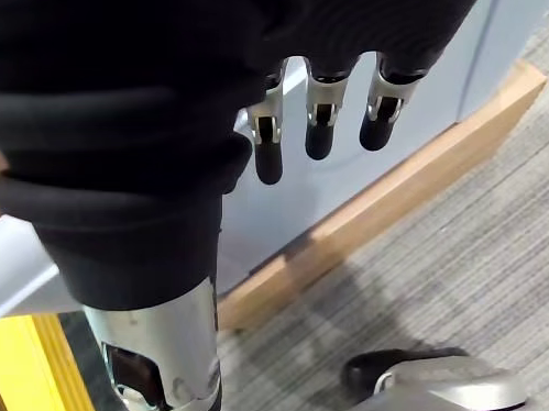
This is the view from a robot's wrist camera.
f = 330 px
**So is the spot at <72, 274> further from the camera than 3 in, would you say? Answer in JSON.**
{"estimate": false}

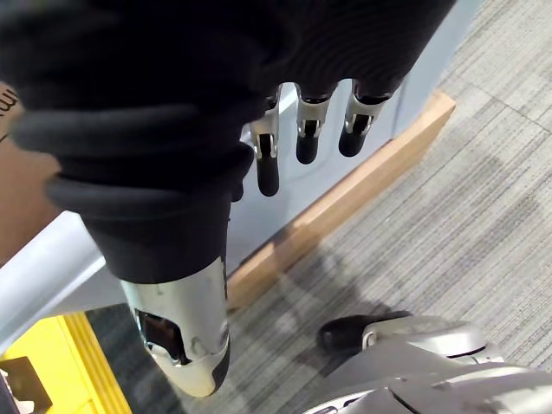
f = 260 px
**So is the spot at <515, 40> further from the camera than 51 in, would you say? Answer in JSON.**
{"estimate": false}

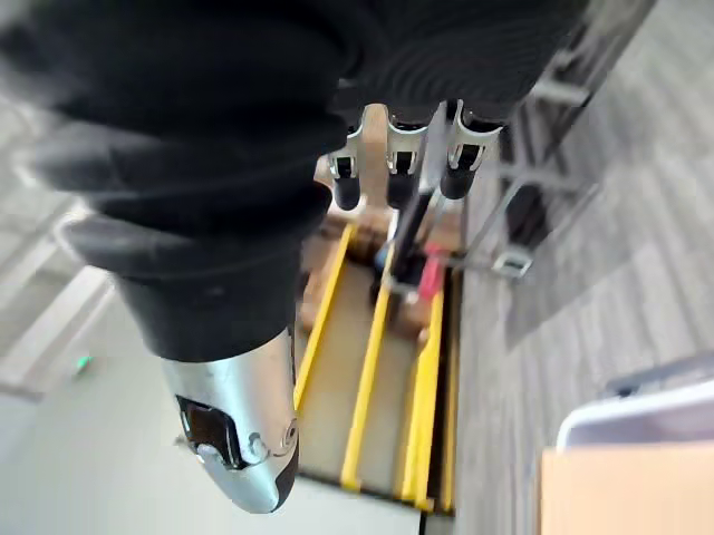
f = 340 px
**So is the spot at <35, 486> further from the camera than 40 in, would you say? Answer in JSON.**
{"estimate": true}

